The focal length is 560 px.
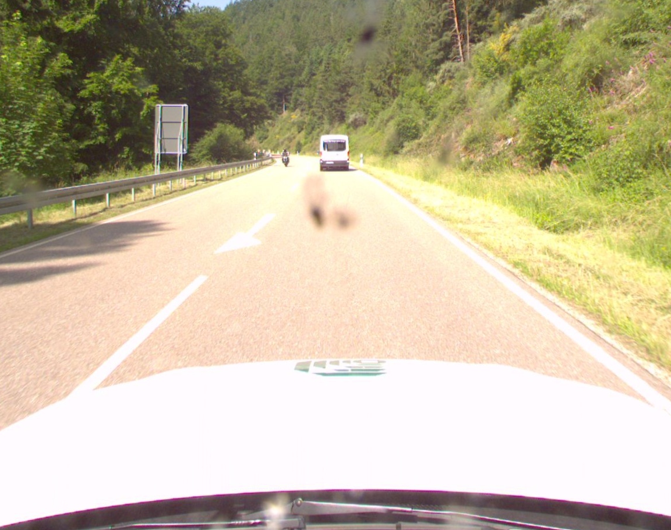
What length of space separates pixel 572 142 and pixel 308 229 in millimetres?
9245

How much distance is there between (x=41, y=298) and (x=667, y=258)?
767cm

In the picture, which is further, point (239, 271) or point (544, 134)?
point (544, 134)

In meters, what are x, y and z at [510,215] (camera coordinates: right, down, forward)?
(3.98, -1.16, 12.94)

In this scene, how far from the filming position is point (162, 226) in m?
11.7

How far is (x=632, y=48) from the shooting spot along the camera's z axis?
19.6 metres

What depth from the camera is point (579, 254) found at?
25.7 feet

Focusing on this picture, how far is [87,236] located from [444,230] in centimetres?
659

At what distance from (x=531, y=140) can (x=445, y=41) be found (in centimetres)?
5480

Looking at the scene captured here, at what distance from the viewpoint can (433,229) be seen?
35.0 ft

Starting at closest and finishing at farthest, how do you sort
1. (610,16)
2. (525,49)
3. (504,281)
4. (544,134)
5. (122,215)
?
(504,281) → (122,215) → (544,134) → (610,16) → (525,49)

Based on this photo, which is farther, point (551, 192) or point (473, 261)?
point (551, 192)

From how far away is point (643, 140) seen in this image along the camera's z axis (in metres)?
14.3

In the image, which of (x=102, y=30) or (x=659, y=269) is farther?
(x=102, y=30)

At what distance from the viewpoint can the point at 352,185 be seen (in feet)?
76.5

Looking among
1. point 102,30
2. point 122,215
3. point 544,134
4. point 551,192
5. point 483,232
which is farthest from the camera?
point 102,30

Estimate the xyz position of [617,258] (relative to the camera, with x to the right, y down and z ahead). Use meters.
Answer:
(3.82, -0.12, 7.81)

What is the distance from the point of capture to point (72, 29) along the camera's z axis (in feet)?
118

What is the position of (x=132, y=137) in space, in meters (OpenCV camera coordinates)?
(-15.74, -9.73, 42.56)

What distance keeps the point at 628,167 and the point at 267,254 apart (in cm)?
869

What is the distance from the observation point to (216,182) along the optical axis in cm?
2631

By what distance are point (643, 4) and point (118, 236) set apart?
20801 millimetres

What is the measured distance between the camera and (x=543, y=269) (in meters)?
6.94
